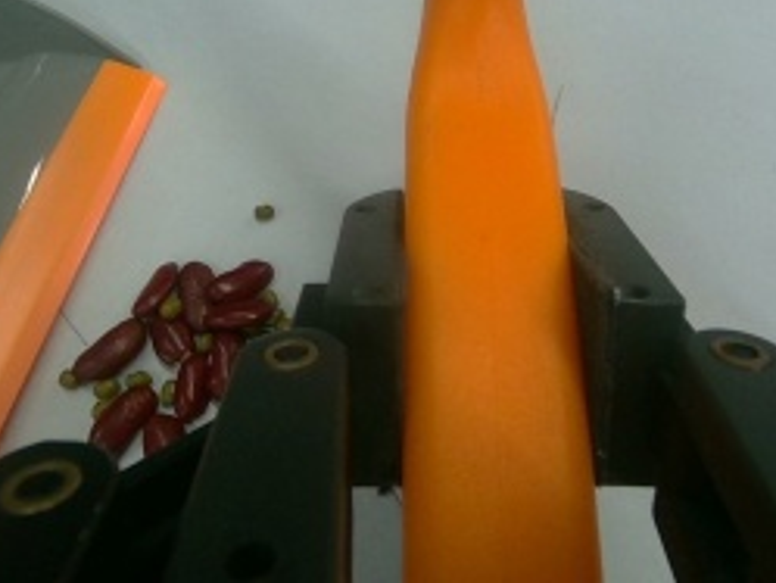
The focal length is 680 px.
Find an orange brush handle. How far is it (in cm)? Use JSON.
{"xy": [500, 469], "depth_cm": 7.4}
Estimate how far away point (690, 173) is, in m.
0.18
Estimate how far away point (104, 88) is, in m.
0.18
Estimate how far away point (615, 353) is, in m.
0.08
